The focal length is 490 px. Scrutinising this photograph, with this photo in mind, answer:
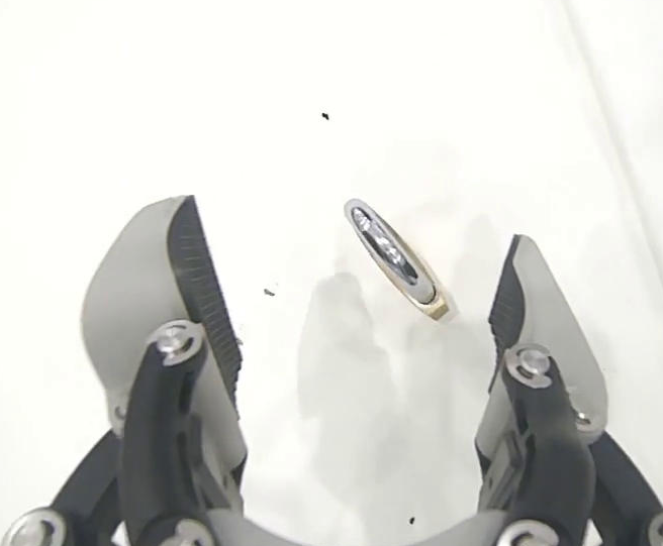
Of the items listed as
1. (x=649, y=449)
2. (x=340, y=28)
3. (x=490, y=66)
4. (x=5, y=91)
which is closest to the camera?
(x=649, y=449)

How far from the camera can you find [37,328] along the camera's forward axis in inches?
9.29

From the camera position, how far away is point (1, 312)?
244 millimetres

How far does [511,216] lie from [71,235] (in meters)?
0.20

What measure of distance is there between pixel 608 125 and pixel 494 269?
71 millimetres

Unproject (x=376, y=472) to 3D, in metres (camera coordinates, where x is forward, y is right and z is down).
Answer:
(0.184, 0.017, 0.075)

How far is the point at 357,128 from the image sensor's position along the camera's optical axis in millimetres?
203

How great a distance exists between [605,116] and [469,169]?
56mm

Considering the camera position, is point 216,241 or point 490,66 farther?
point 216,241

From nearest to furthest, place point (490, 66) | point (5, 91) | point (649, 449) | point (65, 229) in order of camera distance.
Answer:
point (649, 449) < point (490, 66) < point (65, 229) < point (5, 91)

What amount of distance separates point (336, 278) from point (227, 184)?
6.7cm

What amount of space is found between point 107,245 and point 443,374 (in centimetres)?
16.4

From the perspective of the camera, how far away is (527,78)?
18.5 centimetres

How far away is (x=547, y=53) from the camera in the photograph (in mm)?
184

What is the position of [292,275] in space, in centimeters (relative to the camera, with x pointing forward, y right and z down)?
(20.3, -1.6, 0.1)

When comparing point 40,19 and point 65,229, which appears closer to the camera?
point 65,229

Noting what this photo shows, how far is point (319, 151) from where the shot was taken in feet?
0.68

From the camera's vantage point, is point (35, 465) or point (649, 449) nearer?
point (649, 449)

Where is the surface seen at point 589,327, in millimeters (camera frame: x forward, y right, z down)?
(168, 93, 20)

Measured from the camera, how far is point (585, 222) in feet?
0.57

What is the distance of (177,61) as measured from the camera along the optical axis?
0.772 ft

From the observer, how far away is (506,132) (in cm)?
18.5

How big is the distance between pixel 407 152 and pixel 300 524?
0.15 metres
